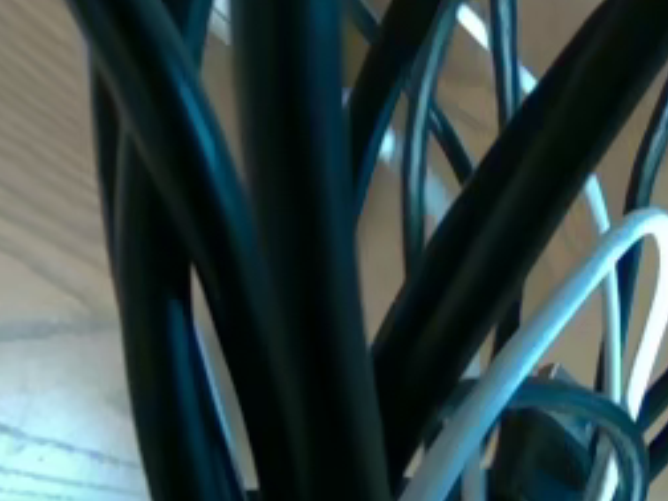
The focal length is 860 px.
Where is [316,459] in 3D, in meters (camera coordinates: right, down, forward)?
(-0.001, 0.017, 0.072)

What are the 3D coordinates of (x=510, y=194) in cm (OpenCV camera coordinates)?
(1.6, -0.5, 7.8)

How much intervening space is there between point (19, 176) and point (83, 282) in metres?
0.068

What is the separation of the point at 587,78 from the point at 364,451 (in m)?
0.038

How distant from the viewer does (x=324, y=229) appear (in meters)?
0.066

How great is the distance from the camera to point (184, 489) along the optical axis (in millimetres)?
77

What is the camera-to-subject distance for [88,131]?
11.78 inches

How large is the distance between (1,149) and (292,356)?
236 mm

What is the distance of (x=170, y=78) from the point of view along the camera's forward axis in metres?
0.069

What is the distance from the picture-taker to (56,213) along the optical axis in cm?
31.1

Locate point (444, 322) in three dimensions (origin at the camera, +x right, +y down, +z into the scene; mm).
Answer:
(10, 7, 80)

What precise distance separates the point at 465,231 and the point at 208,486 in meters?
0.033

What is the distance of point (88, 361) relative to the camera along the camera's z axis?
1.235 ft

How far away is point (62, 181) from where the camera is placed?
30.4 centimetres

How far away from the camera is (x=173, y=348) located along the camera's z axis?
0.248ft

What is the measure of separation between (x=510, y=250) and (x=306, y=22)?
3.0 cm

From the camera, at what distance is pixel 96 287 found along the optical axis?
1.150 ft
